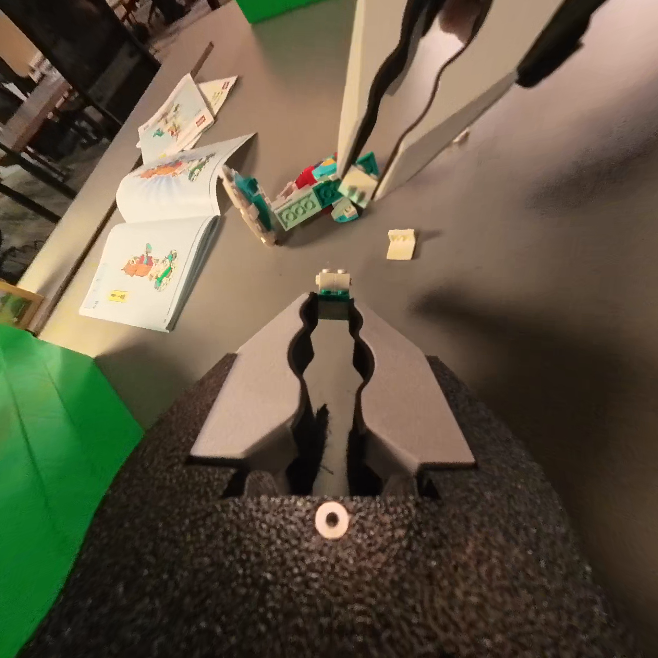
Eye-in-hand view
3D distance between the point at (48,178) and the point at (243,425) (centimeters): 261
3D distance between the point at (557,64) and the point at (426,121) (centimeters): 6
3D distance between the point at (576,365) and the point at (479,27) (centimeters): 14
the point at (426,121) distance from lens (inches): 4
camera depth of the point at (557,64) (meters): 0.11
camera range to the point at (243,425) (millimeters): 71
